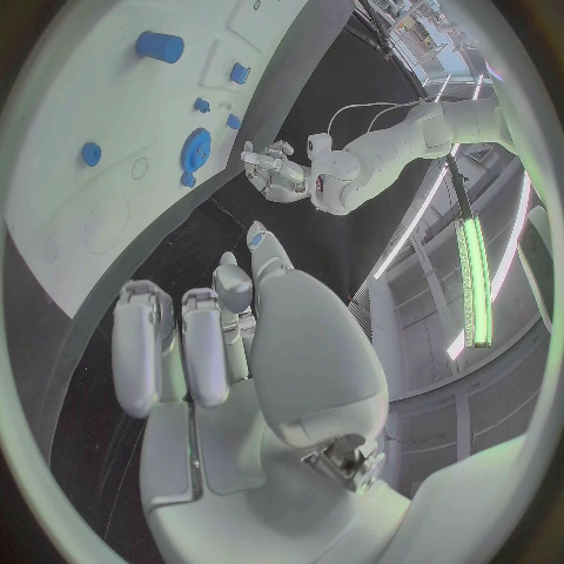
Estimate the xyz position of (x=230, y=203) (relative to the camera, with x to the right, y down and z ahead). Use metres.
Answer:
(-0.266, -0.359, 0.855)

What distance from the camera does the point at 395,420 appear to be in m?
1.17

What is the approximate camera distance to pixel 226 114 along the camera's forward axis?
0.21m

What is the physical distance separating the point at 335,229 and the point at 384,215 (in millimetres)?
443

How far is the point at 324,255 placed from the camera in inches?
46.13

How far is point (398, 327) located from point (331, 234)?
2.27 metres

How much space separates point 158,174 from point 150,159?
1.15 inches

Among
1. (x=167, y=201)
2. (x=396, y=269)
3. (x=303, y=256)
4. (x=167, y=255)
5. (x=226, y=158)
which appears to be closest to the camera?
(x=167, y=201)

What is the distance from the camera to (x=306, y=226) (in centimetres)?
107.2

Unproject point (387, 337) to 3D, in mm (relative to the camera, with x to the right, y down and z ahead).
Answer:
(1483, 609, 1791)

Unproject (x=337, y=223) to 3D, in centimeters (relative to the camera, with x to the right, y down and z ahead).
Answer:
(44.1, -33.5, 107.8)

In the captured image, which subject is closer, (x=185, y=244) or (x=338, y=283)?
(x=185, y=244)

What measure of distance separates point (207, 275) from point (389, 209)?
4.425ft

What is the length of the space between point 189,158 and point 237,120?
0.12 meters

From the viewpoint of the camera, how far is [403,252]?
2369 millimetres

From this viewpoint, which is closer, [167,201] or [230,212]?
[167,201]

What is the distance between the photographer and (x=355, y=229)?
3.606ft

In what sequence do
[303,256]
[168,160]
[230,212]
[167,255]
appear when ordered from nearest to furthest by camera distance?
[168,160] < [167,255] < [230,212] < [303,256]

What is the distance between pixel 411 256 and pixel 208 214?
10.532 feet

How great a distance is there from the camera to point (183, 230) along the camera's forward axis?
70.1cm

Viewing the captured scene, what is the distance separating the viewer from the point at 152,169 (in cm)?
14.2

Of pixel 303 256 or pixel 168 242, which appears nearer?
pixel 168 242

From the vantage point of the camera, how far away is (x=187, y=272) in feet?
2.36
